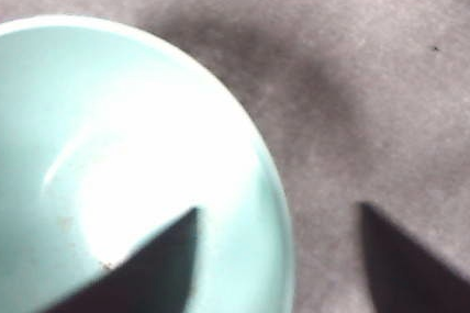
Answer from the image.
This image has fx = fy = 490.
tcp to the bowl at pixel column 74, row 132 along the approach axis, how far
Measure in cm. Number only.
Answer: 5.4
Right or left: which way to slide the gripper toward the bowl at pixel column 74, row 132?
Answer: left
